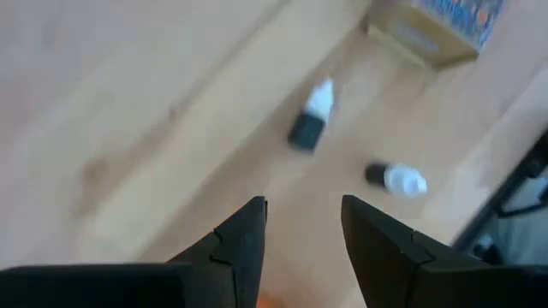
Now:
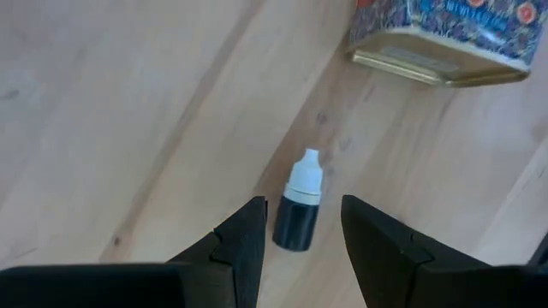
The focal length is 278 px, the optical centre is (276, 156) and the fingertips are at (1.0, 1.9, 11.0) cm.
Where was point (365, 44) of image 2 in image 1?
[380, 17]
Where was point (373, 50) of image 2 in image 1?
[384, 27]
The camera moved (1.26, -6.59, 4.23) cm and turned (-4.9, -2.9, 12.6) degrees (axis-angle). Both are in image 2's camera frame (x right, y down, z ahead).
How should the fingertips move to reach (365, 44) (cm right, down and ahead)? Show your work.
Match in image 1: (380, 17)
Lens distortion: small
Without the rotation = (380, 17) rotated by (4.9, 2.9, -12.6) degrees = (364, -40)
Shift in y = -40 - 44 = -84 px
Pixels from centre = -40 - 156 = -196 px
Depth = (focal length * move down - pixels from centre * move ahead) / shift = (278 * (-6.59) - (-196) * 4.23) / (-84) = (-1832.02 - (-829.08)) / (-84) = -1002.94 / (-84) = 11.9 cm
Right of the camera = (x - centre x) * depth / focal length = (365 - 276) * 11.9 / 278 = 3.8 cm
Down from the camera = (y - centre y) * depth / focal length = (44 - 156) * 11.9 / 278 = -4.8 cm
From the fingertips = (right, down, depth) - fingertips = (3.8, -4.8, 11.9) - (1.0, 1.9, 11.0) = (2.8, -6.7, 0.9) cm
Between the fingers? no
